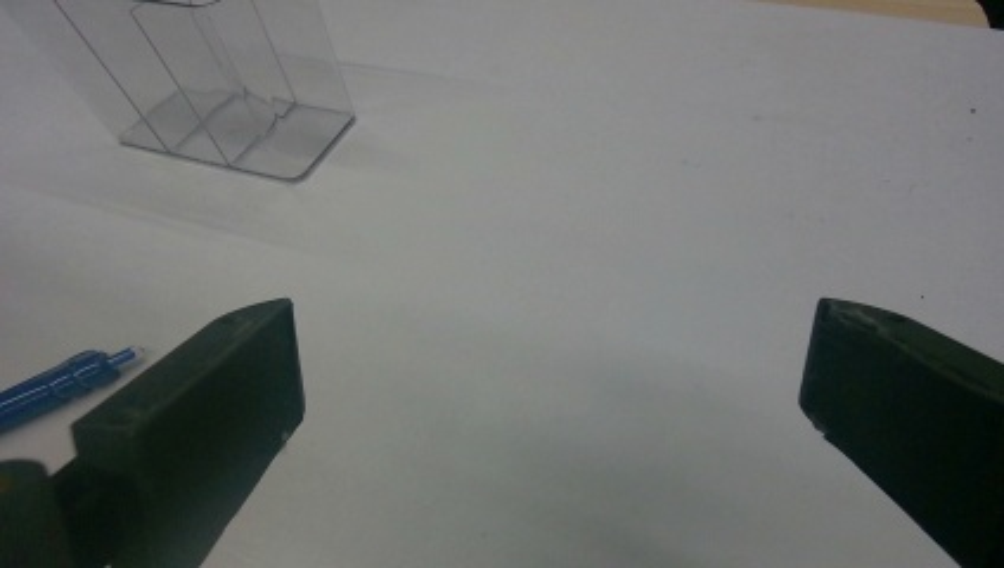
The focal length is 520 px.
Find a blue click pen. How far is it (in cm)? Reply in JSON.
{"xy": [88, 370], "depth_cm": 18.6}
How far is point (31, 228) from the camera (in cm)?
25.1
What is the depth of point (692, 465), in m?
0.160
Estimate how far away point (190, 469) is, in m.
0.063
